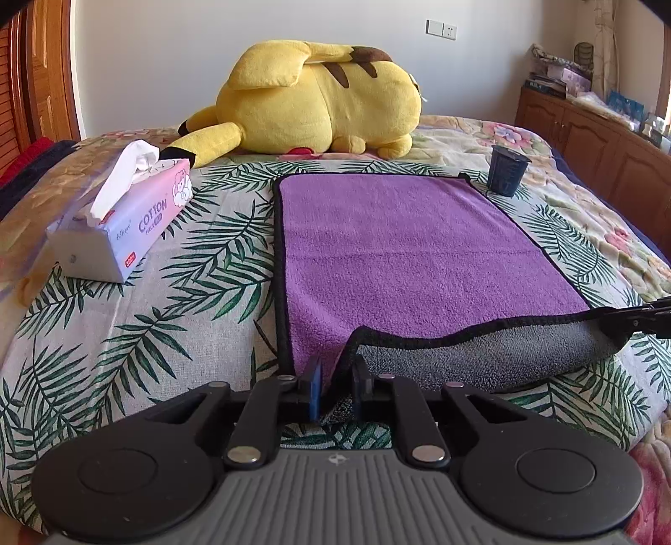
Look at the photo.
how far apart the tissue pack @ (126, 218) and the surface at (368, 321) -> 20.5 cm
What distance is the purple towel @ (402, 247) from the camera at? -> 27.1 cm
Compare the depth of the surface at (495, 235) and the dark blue cup; which is closer to the camera? -> The surface at (495, 235)
At which pixel can you see a yellow plush toy, and how far away, in centimetres? -> (319, 100), 46.6 cm
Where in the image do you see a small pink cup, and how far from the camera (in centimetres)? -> I can't see the small pink cup here.
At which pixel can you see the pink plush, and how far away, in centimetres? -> I'd need a view that shows the pink plush, and this one doesn't.
Give me the range from the camera to the surface at (579, 131). -> 101.6 cm
